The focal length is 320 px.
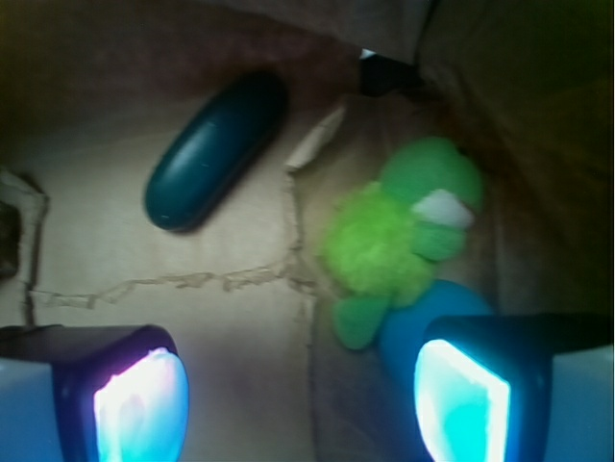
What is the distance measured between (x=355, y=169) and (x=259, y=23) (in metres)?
0.066

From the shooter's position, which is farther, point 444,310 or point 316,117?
point 316,117

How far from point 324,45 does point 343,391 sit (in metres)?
0.135

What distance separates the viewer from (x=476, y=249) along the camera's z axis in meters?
0.111

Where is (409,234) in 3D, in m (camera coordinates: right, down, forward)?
(0.035, 0.000, 0.093)

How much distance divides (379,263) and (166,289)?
8.0 cm

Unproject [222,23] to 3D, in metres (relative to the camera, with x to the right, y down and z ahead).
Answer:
(-0.026, -0.079, 0.114)

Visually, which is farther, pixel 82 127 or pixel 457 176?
pixel 82 127

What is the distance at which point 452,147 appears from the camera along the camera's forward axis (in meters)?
0.094

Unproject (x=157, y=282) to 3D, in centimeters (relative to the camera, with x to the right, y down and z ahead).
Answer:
(-5.2, 1.8, 12.2)

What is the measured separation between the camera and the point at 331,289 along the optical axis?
0.119 m

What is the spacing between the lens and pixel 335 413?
117mm

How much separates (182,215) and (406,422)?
0.112 metres

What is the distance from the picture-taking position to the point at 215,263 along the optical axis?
124mm

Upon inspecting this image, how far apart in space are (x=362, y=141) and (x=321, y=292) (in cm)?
6.2

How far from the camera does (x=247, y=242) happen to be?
0.126 m

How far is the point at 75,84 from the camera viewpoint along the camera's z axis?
0.118 m

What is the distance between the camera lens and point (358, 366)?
0.385 feet

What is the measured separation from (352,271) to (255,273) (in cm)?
4.1

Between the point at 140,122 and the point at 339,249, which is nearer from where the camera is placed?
the point at 339,249

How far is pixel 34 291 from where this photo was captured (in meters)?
0.118
